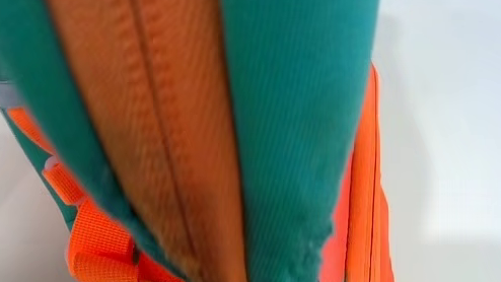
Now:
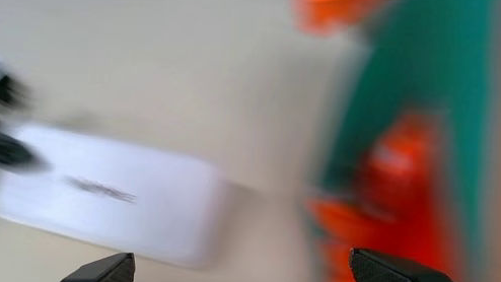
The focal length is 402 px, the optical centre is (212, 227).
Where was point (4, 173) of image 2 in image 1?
out of view
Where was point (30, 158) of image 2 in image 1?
out of view
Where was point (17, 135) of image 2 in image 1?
out of view
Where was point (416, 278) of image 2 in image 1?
on the gripper
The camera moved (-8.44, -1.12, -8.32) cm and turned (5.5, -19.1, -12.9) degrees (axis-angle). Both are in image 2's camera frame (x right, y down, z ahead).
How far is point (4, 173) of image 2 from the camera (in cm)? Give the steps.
In image 1: out of view, so can't triangulate
Depth by eye ≈ 32.7 cm
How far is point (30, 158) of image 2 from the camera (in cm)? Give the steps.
In image 1: out of view, so can't triangulate
Depth by eye ≈ 32.7 cm
